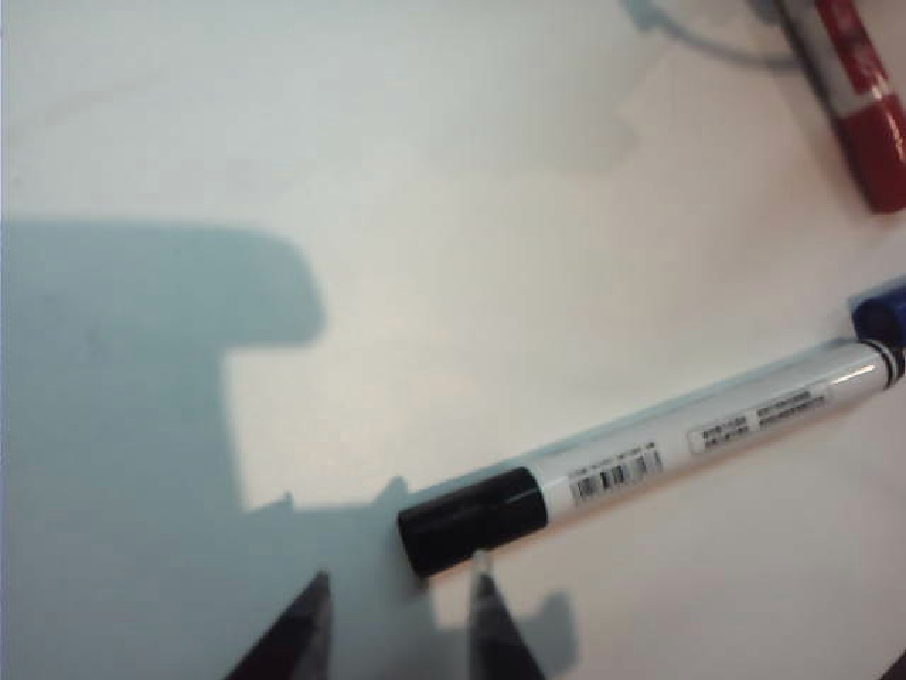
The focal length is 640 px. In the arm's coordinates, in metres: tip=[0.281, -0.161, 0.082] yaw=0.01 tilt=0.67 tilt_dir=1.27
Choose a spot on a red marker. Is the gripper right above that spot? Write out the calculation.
Red marker: pixel (864, 101)
Going straight down, the gripper lands at: (366, 537)
Offset right in the picture ≈ 0.135 m
Offset up in the picture ≈ 0.121 m
Picture right, in the arm's axes = (cos(yaw), sin(yaw)) = (cos(0.01), sin(0.01)) = (1.000, 0.010)
Picture up, in the arm's axes = (-sin(yaw), cos(yaw)) = (-0.010, 1.000)
Move = offset right × picture right + offset up × picture up = 0.135 × (1.000, 0.010) + 0.121 × (-0.010, 1.000) = (0.134, 0.122) m
Goal = tip + move = (0.281, -0.161) + (0.134, 0.122) = (0.415, -0.039) m
Distance to move = √(0.134² + 0.122²) = 0.181 m
Lined up (within 0.02 m)? 0.181 ≥ 0.02, so no
